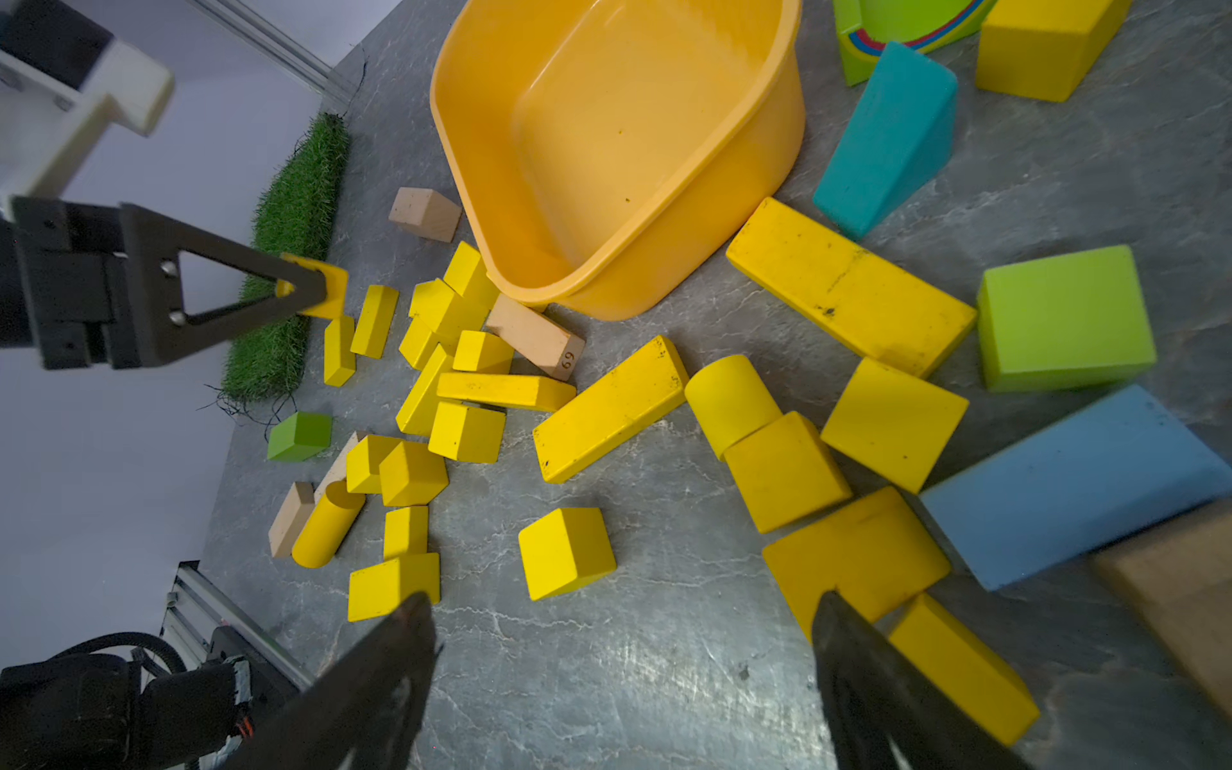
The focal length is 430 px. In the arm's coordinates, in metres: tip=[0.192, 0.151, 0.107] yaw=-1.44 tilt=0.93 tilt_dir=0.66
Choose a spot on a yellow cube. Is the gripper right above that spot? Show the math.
Yellow cube: at (566, 547)
Where the gripper would land: (760, 576)
Gap right in the picture ≈ -0.074 m
Gap up in the picture ≈ 0.009 m
Picture right, in the arm's axes = (cos(yaw), sin(yaw)) = (cos(-1.44), sin(-1.44)) = (0.130, -0.991)
Picture up, in the arm's axes = (-sin(yaw), cos(yaw)) = (0.991, 0.130)
Move = gap right × picture right + gap up × picture up = -0.074 × (0.130, -0.991) + 0.009 × (0.991, 0.130) = (-0.001, 0.075) m
Target = tip + move = (0.192, 0.151) + (-0.001, 0.075) = (0.191, 0.226) m
Length of the move = √((-0.001)² + 0.075²) = 0.075 m
Lined up (within 0.02 m)? 0.075 ≥ 0.02, so no
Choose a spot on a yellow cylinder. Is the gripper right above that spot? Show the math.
Yellow cylinder: at (733, 405)
Where the gripper would land: (760, 576)
Gap right in the picture ≈ 0.005 m (as if seen from straight overhead; perspective puts the point's pixel left of the landing spot)
Gap up in the picture ≈ 0.059 m
Picture right, in the arm's axes = (cos(yaw), sin(yaw)) = (cos(-1.44), sin(-1.44)) = (0.130, -0.991)
Picture up, in the arm's axes = (-sin(yaw), cos(yaw)) = (0.991, 0.130)
Move = gap right × picture right + gap up × picture up = 0.005 × (0.130, -0.991) + 0.059 × (0.991, 0.130) = (0.059, 0.003) m
Target = tip + move = (0.192, 0.151) + (0.059, 0.003) = (0.251, 0.154) m
Length of the move = √(0.059² + 0.003²) = 0.059 m
Lined up (within 0.02 m)? 0.059 ≥ 0.02, so no
